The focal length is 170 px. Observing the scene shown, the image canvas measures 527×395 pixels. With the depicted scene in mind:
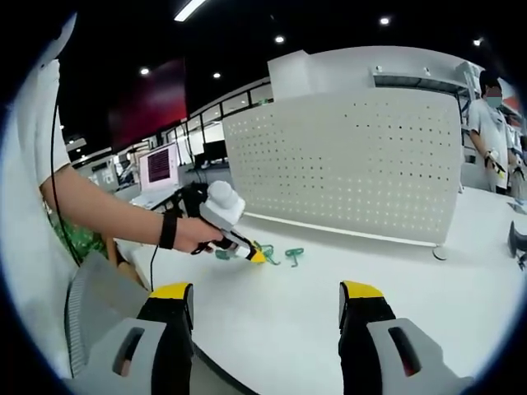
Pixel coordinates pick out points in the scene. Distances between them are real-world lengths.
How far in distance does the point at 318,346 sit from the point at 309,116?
471 millimetres

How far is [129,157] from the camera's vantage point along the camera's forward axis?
4011mm

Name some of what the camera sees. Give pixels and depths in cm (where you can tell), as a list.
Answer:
- person (490, 115)
- pegboard (355, 165): 36.6 cm
- hooks (294, 254): 39.2 cm

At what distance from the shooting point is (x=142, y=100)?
23.01 inches

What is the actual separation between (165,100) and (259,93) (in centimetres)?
356.8

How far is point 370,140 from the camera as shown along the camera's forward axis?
12.70 inches

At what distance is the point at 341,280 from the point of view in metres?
0.29

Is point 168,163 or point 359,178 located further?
point 168,163

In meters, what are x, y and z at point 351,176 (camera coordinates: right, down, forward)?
(0.205, -0.065, 0.382)

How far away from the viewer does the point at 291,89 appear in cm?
234.9

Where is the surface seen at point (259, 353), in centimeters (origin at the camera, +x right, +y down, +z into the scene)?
(-0.9, 21.4, 18.0)

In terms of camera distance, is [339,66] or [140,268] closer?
[140,268]

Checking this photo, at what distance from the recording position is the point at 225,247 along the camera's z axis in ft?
1.05

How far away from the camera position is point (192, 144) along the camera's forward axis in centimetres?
534.8

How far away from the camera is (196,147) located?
17.333 ft

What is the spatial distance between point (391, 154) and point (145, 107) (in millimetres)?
980

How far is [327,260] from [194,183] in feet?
8.84

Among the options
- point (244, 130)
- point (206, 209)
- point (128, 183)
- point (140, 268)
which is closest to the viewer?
point (206, 209)
